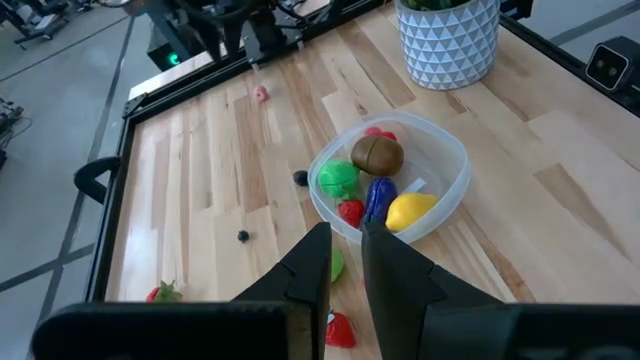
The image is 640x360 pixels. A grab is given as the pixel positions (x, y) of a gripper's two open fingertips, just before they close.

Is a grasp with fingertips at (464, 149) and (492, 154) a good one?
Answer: No

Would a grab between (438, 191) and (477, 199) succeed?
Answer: Yes

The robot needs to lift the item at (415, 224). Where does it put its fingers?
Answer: [[446, 188], [475, 196]]

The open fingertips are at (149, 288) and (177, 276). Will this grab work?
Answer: No

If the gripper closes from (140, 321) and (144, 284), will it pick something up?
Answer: No

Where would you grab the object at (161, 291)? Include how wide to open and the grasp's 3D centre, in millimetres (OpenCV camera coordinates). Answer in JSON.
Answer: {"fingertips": [[165, 281], [165, 309]], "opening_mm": 40, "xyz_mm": [-208, 148, 426]}

